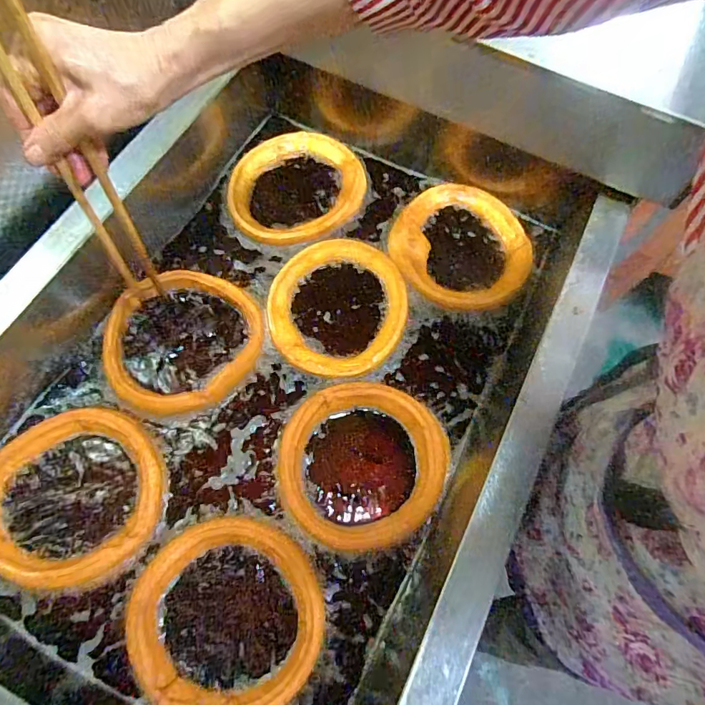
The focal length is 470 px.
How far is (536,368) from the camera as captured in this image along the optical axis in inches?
19.75

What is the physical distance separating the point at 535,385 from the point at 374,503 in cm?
21.4

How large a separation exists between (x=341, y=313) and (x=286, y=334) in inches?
3.10

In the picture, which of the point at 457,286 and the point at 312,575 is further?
the point at 457,286

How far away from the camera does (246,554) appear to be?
480mm

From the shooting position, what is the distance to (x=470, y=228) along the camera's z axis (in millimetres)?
683

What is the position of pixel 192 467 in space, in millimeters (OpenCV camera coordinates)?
(-182, 132, 516)

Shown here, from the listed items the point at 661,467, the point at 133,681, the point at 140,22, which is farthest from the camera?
the point at 140,22

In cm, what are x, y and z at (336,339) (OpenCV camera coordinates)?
(-2.1, -1.5, 59.5)

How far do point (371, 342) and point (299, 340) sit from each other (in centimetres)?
9.2

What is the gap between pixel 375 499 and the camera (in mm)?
512

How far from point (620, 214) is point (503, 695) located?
1086 mm

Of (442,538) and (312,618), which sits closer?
(312,618)

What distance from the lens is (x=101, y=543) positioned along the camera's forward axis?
0.47 metres

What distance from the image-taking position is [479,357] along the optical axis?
605 mm

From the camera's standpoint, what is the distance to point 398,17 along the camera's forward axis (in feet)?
1.07

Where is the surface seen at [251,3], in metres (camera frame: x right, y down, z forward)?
(-0.065, -0.221, 0.308)

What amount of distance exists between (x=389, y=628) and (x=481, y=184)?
1.982 feet

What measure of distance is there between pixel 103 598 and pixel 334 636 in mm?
241

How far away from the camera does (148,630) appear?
44.5 centimetres

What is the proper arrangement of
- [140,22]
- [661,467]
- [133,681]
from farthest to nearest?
[140,22], [133,681], [661,467]

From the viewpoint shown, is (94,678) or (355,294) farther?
(355,294)

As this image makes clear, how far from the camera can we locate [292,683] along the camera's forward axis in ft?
1.40
